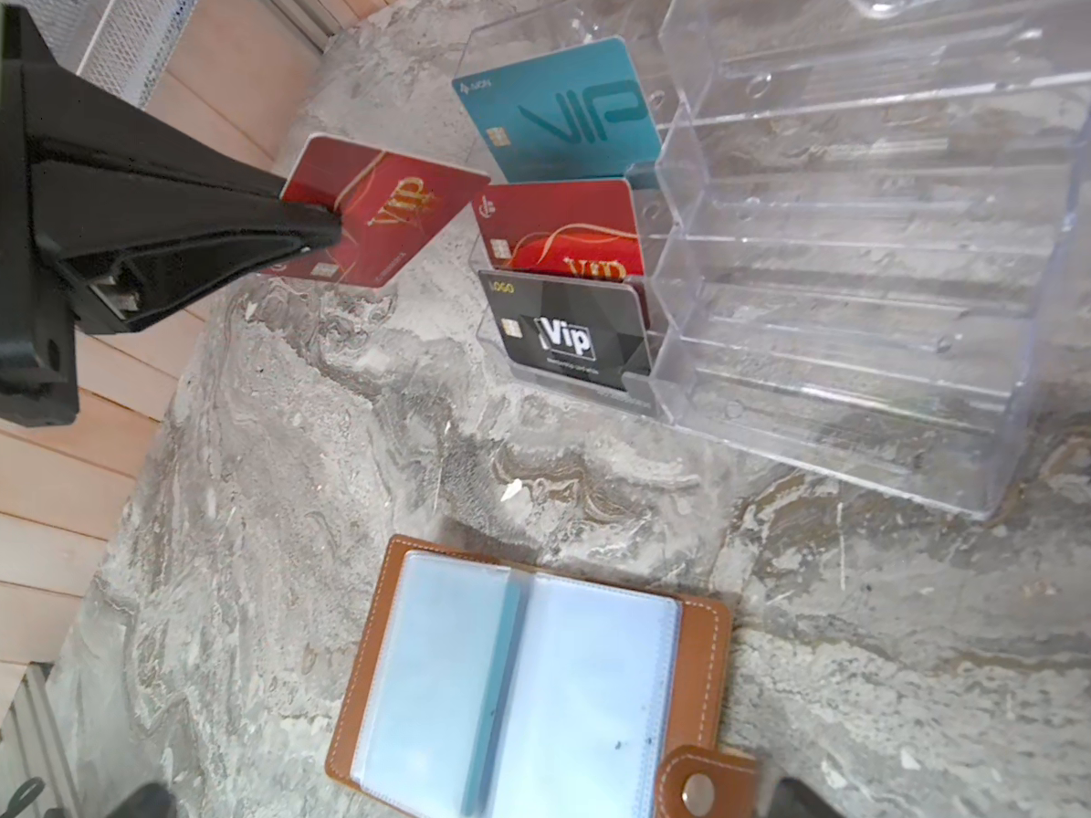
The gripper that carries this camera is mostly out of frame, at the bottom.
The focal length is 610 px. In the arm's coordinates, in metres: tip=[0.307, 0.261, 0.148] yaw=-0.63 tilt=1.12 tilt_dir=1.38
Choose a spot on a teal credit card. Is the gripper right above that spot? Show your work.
Teal credit card: pixel (560, 109)
Spot straight below the gripper: (704, 812)
Offset right in the image ≈ 0.006 m, ignoring height (the point only appears left of the landing spot because of the viewpoint)
Offset up in the image ≈ 0.215 m
Image right, in the arm's axes = (cos(yaw), sin(yaw)) = (cos(-0.63), sin(-0.63)) = (0.808, -0.589)
Image up, in the arm's axes = (-sin(yaw), cos(yaw)) = (0.589, 0.808)
Move = offset right × image right + offset up × image up = 0.006 × (0.808, -0.589) + 0.215 × (0.589, 0.808) = (0.131, 0.170) m
Goal = tip + move = (0.307, 0.261) + (0.131, 0.170) = (0.438, 0.431) m
Distance to move = √(0.131² + 0.170²) = 0.215 m
Lined up (within 0.02 m)? 0.215 ≥ 0.02, so no
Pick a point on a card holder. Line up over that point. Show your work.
Card holder: pixel (493, 729)
Spot straight below the gripper: (704, 812)
Offset right in the image ≈ -0.088 m
Offset up in the image ≈ 0.027 m
Image right, in the arm's axes = (cos(yaw), sin(yaw)) = (cos(-0.63), sin(-0.63)) = (0.808, -0.589)
Image up, in the arm's axes = (-sin(yaw), cos(yaw)) = (0.589, 0.808)
Move = offset right × image right + offset up × image up = -0.088 × (0.808, -0.589) + 0.027 × (0.589, 0.808) = (-0.055, 0.074) m
Goal = tip + move = (0.307, 0.261) + (-0.055, 0.074) = (0.252, 0.335) m
Distance to move = √((-0.055)² + 0.074²) = 0.092 m
Lined up already (within 0.02 m)? 0.092 ≥ 0.02, so no
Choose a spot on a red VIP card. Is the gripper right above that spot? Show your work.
Red VIP card: pixel (395, 196)
Spot straight below the gripper: (704, 812)
Offset right in the image ≈ -0.029 m
Offset up in the image ≈ 0.156 m
Image right, in the arm's axes = (cos(yaw), sin(yaw)) = (cos(-0.63), sin(-0.63)) = (0.808, -0.589)
Image up, in the arm's axes = (-sin(yaw), cos(yaw)) = (0.589, 0.808)
Move = offset right × image right + offset up × image up = -0.029 × (0.808, -0.589) + 0.156 × (0.589, 0.808) = (0.068, 0.143) m
Goal = tip + move = (0.307, 0.261) + (0.068, 0.143) = (0.375, 0.404) m
Distance to move = √(0.068² + 0.143²) = 0.158 m
Lined up (within 0.02 m)? 0.158 ≥ 0.02, so no
